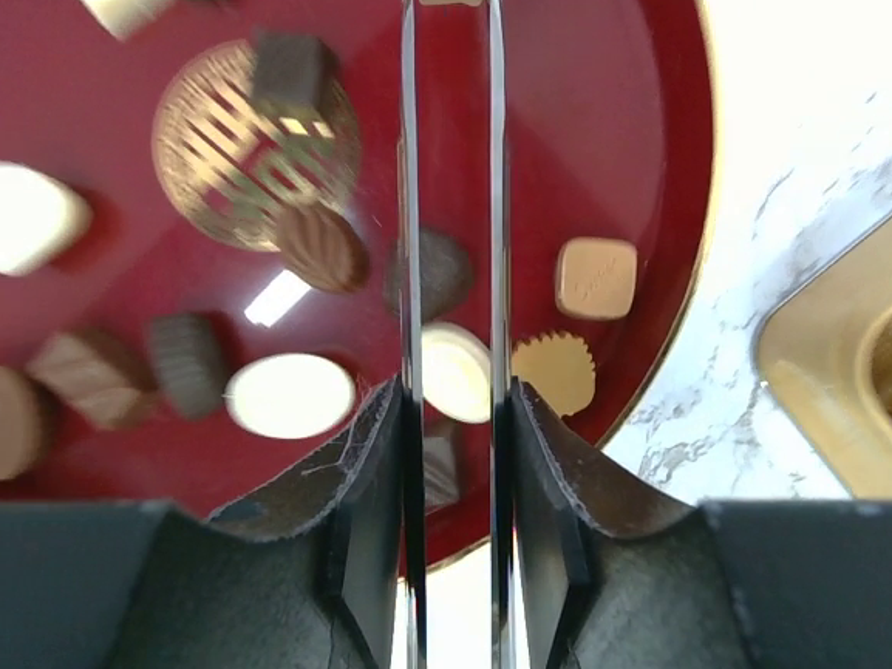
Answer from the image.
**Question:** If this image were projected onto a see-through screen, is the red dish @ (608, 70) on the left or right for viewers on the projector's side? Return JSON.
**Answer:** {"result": "right"}

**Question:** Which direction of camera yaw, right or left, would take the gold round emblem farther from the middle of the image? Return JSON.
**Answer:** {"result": "right"}

